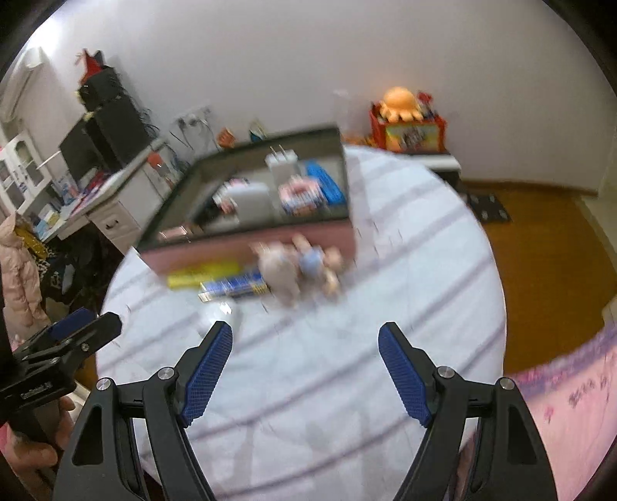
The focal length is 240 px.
Where is the figurine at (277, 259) vertically in the frame compared to the white charger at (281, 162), up or down?
down
if the fingers only open to 1.6 cm, is the figurine too wide for them? Return a boolean.
True
